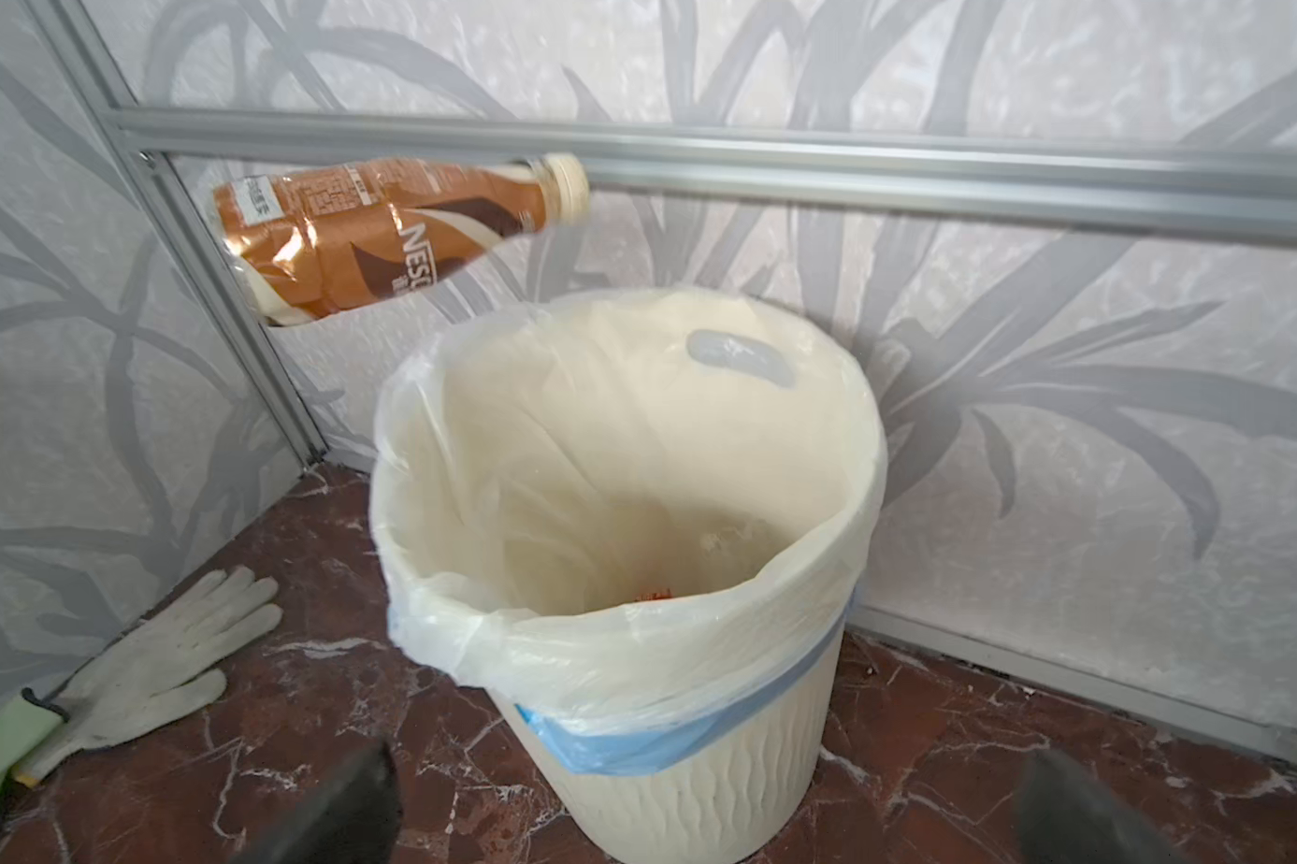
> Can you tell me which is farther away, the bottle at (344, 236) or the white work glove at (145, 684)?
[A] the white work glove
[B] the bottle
A
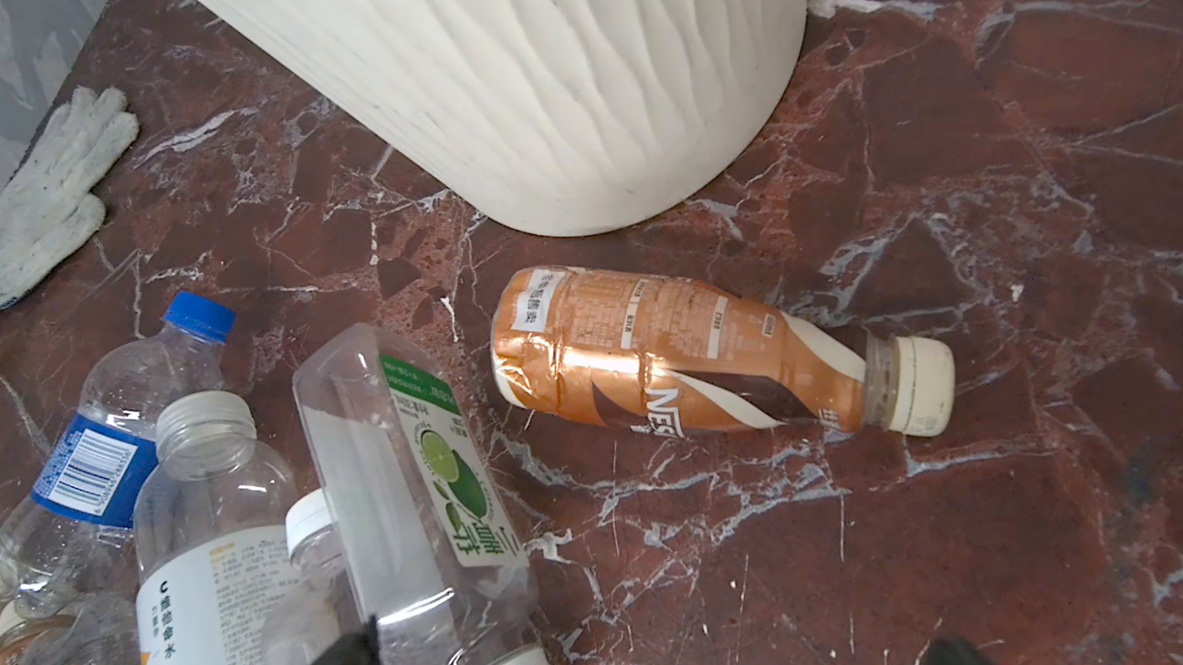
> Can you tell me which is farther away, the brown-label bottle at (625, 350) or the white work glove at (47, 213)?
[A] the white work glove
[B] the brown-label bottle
A
